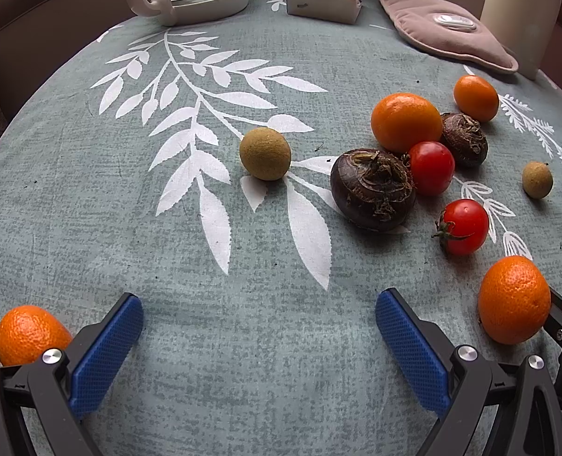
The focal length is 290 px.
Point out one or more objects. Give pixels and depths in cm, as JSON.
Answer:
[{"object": "table", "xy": [215, 394], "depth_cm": 9.1}, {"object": "round orange mandarin", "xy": [29, 334], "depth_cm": 6.8}]

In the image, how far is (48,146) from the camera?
16.1cm

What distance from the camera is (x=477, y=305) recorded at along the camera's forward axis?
0.111m

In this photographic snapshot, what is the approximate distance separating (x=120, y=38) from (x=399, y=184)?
0.371 meters

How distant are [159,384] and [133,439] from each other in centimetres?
2.8

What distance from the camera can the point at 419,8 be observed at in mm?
271

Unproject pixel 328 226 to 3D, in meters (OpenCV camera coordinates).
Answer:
(0.022, 0.000, 0.133)

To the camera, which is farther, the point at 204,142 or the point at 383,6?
the point at 383,6

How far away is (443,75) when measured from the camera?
0.220 metres

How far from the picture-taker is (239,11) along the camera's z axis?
12.73 inches

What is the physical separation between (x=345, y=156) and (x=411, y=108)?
0.052 metres

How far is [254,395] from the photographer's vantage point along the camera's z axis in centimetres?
9.2

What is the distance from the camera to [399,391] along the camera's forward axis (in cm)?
9.1

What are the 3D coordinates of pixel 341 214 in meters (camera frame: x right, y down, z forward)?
(0.030, -0.006, 0.138)

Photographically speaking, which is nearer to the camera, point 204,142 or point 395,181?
point 395,181

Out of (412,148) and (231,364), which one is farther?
(412,148)

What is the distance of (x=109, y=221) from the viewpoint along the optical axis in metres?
0.131

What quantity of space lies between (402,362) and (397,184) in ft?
0.252
